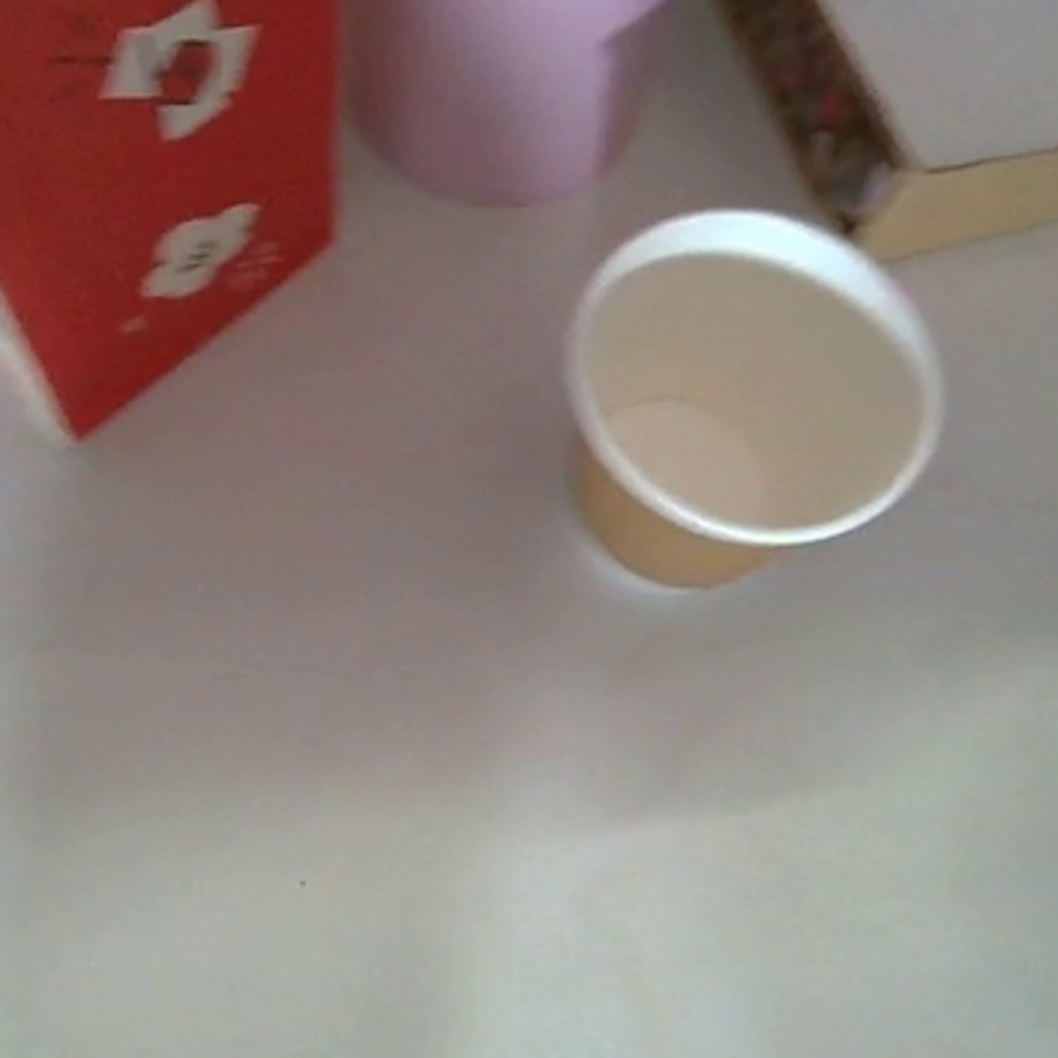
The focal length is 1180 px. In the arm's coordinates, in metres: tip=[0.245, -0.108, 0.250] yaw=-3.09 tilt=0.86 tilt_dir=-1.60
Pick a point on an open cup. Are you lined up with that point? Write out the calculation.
Open cup: pixel (747, 400)
Where the gripper would land if lowered vertically: (402, 962)
Offset right in the image: about 0.099 m
Offset up in the image: about 0.153 m
Image right, in the arm's axes = (cos(yaw), sin(yaw)) = (cos(-3.09), sin(-3.09)) = (-0.999, -0.052)
Image up, in the arm's axes = (-sin(yaw), cos(yaw)) = (0.052, -0.999)
Move = offset right * image right + offset up * image up = 0.099 * (-0.999, -0.052) + 0.153 * (0.052, -0.999) = (-0.091, -0.158) m
Goal = tip + move = (0.245, -0.108) + (-0.091, -0.158) = (0.154, -0.266) m
Length of the move = sqrt((-0.091)^2 + (-0.158)^2) = 0.182 m
Lined up (within 0.02 m)? 0.182 >= 0.02, so no
